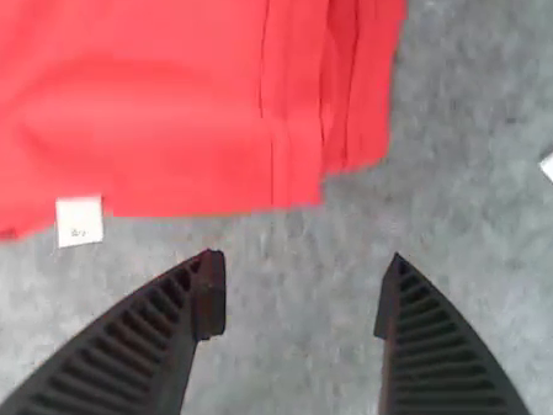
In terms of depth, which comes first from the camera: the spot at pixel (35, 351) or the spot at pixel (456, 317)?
The nearer one is the spot at pixel (456, 317).
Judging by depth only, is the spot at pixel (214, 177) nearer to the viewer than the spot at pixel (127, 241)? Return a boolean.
true
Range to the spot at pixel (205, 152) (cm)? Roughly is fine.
19cm, roughly.
